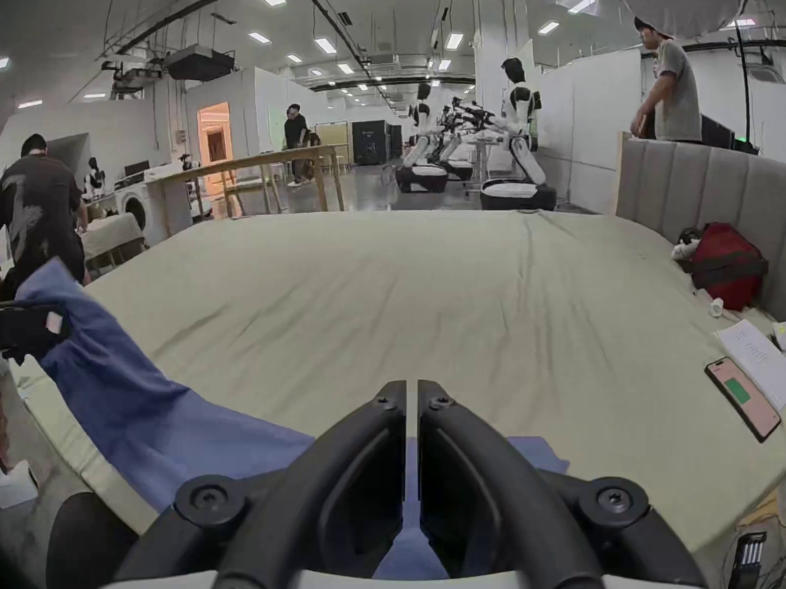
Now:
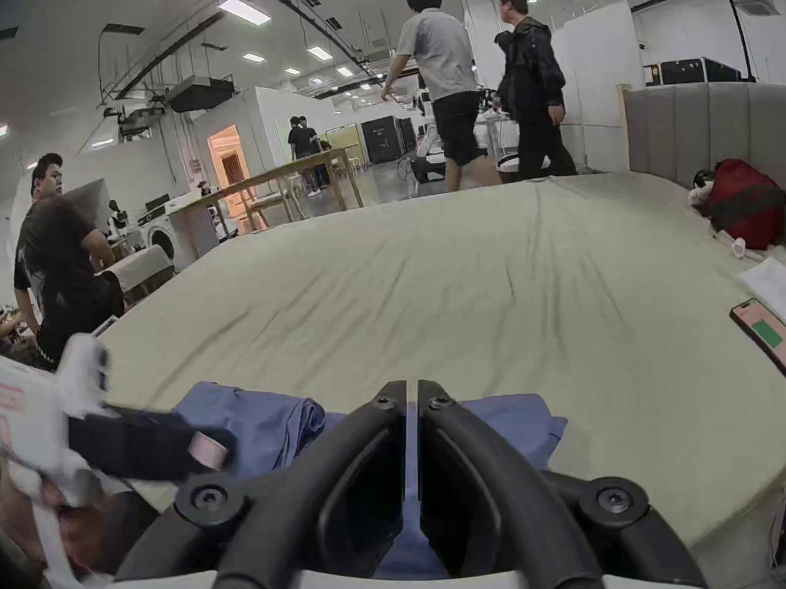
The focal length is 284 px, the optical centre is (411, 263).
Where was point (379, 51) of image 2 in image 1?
[383, 55]
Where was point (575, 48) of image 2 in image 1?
[578, 86]
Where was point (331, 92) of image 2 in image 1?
[328, 86]
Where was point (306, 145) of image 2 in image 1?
[297, 136]
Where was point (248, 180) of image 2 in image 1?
[232, 162]
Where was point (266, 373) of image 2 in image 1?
[247, 384]
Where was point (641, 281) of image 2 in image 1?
[626, 330]
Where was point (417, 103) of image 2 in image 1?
[412, 112]
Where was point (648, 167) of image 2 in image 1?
[635, 215]
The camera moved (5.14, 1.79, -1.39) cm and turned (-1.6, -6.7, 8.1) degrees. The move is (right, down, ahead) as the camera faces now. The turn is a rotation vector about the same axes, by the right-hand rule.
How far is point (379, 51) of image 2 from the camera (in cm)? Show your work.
In image 1: (383, 55)
Lens distortion: too large to triangulate
Depth by eye ≈ 679.7 cm
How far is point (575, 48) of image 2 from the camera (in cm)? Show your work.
In image 1: (578, 86)
Lens distortion: too large to triangulate
Depth by eye ≈ 211.9 cm
